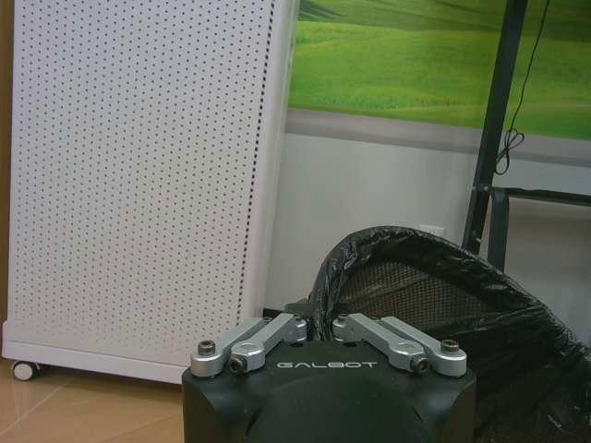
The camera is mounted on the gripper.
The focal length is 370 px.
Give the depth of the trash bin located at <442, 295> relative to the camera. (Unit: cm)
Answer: 28.7 centimetres
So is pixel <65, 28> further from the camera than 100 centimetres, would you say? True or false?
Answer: false
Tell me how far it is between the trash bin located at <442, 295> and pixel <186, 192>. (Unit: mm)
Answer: 588 millimetres
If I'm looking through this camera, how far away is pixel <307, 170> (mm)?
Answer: 1245 millimetres
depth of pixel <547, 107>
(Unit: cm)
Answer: 117.0 centimetres
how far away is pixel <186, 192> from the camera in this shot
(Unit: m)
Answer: 0.747 metres
